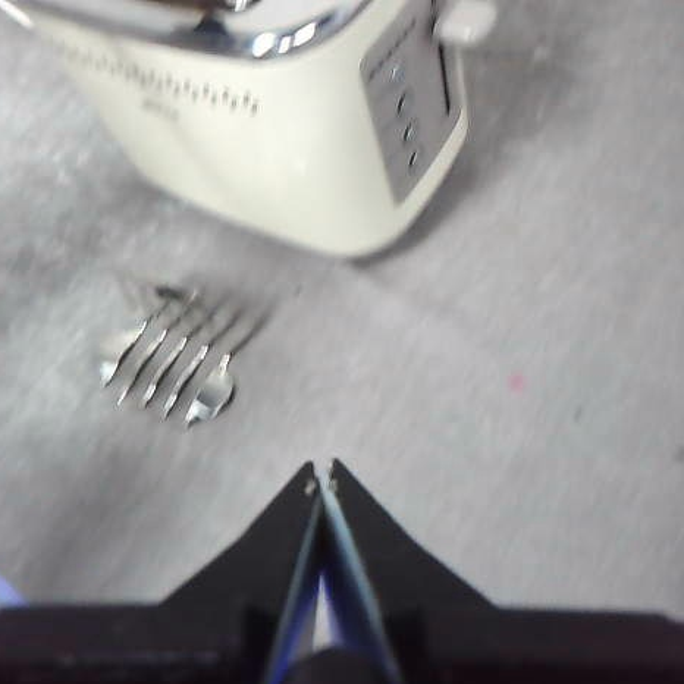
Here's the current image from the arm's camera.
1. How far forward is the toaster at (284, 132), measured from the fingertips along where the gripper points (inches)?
10 inches
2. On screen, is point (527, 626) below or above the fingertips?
Below
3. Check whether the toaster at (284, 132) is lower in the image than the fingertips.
No
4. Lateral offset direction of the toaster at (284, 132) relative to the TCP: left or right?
Left
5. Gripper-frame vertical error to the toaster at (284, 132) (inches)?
2 inches up
